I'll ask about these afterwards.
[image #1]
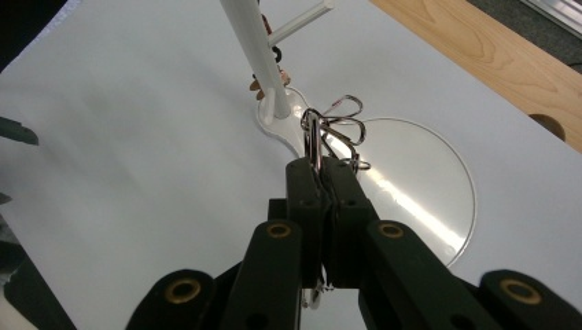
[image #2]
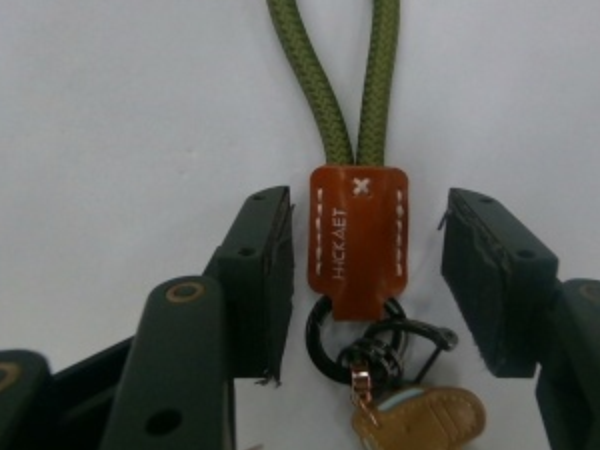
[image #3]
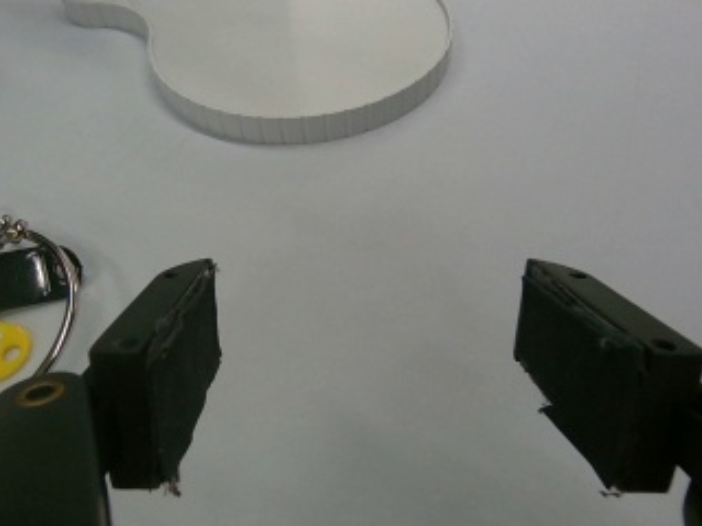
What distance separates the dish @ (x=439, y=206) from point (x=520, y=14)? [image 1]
Roughly 110.5 centimetres.
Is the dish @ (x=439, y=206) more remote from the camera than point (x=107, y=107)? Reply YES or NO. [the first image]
NO
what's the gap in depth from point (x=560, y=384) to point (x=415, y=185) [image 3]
12.6 centimetres.
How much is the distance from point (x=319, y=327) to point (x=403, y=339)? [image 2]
Close to 2.3 centimetres.
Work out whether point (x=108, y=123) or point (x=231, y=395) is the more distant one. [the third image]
Looks like point (x=108, y=123).
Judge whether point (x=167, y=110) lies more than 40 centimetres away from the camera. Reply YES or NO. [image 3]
NO
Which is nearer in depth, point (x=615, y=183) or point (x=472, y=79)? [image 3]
Should be point (x=615, y=183).
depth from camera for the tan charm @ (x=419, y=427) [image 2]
Depth: 11.5 centimetres.
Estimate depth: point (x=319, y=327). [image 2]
Around 11.7 centimetres.
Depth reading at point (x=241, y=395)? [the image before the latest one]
I'd estimate 12.9 centimetres.
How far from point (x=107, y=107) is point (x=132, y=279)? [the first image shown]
Roughly 21.5 centimetres in a straight line.
